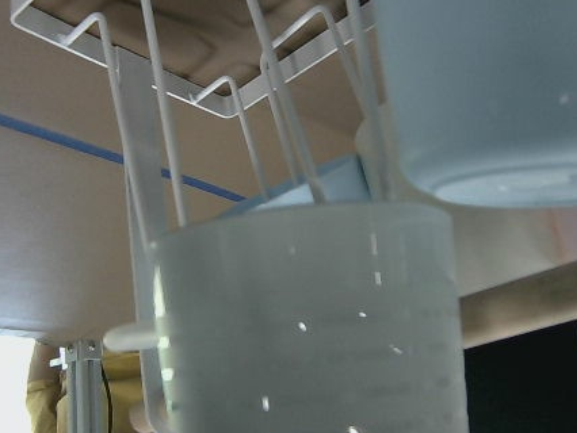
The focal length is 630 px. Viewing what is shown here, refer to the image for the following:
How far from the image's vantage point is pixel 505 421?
568 mm

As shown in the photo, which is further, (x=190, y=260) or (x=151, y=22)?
(x=151, y=22)

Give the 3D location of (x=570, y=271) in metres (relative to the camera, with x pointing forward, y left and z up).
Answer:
(0.154, -0.068, -0.013)

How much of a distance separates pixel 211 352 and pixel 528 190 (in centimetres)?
6.7

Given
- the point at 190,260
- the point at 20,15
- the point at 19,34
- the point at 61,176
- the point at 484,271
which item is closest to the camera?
the point at 190,260

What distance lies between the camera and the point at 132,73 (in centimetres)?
29.7

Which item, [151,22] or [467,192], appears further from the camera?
[151,22]

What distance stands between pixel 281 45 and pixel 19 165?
18.5 cm

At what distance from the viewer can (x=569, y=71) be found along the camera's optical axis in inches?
3.65

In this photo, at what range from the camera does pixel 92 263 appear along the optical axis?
0.553 metres

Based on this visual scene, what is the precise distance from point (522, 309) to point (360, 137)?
11.8 centimetres

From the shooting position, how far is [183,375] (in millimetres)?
121

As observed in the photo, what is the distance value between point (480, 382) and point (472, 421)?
0.119ft

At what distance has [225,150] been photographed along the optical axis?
0.409 metres

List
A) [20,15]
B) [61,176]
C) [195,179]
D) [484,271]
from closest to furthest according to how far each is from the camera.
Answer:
[484,271] → [20,15] → [61,176] → [195,179]

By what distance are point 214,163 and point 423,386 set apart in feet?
1.053

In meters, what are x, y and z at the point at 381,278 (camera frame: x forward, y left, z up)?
(0.113, -0.016, -0.011)

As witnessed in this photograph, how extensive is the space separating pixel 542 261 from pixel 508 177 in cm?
10.7

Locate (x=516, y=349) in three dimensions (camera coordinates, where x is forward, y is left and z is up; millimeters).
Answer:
(573, -204, -119)

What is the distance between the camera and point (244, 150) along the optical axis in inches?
16.27

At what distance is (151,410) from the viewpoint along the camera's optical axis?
9.17 inches

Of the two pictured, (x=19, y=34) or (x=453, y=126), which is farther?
(x=19, y=34)

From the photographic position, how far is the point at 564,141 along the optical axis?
9.5 centimetres
